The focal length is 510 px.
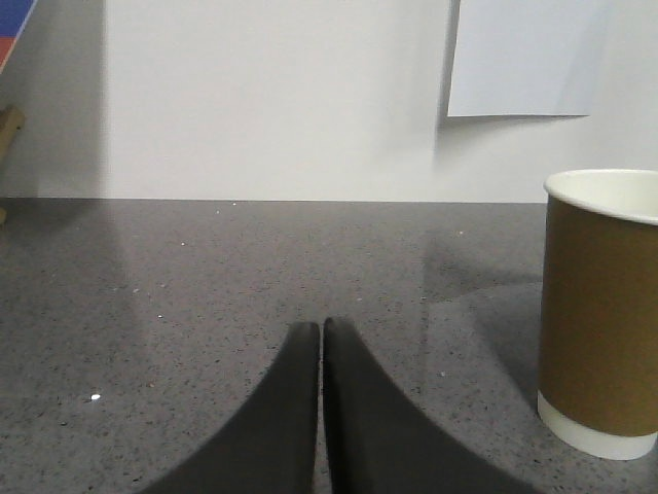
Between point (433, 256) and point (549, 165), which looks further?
point (549, 165)

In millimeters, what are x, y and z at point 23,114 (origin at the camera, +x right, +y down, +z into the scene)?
(-359, -137, 623)

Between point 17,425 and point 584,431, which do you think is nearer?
point 584,431

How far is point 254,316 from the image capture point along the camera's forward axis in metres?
0.390

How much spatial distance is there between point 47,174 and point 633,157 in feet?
2.460

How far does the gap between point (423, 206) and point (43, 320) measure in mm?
436

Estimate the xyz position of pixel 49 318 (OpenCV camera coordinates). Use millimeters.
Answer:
(-206, 70, 394)

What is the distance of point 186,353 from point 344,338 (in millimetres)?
265

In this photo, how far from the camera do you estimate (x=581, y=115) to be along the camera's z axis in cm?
63.2

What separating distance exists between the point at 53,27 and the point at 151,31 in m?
0.114

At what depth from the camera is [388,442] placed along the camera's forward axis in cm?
7.0

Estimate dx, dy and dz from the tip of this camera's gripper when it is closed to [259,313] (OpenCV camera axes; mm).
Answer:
(-46, 37, 275)

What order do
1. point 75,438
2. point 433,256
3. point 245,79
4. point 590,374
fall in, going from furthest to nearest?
point 245,79 > point 433,256 > point 75,438 > point 590,374

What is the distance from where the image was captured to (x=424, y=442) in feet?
0.230

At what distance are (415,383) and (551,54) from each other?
1.494 ft

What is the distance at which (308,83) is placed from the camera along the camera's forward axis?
0.624 meters

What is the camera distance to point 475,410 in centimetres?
29.3

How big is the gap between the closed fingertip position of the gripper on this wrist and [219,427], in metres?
0.186

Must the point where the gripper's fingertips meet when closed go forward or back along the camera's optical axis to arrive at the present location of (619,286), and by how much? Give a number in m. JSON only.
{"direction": "forward", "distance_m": 0.100}

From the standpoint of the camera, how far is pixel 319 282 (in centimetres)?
44.7

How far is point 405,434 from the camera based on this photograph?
0.072m

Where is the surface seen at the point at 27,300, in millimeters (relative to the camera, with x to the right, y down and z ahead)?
(-240, 60, 423)

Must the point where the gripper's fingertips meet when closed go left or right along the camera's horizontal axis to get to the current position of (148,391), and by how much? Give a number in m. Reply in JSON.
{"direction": "left", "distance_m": 0.103}

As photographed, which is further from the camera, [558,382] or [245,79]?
[245,79]

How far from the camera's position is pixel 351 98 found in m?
0.630

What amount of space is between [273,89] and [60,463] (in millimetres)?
475

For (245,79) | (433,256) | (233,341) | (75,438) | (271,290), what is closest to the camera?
(75,438)
